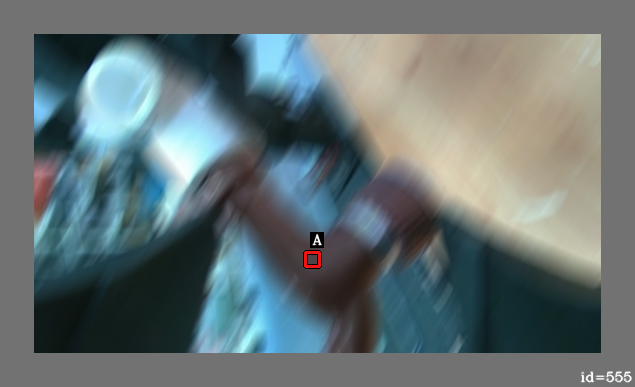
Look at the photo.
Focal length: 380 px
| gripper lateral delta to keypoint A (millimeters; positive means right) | -5 |
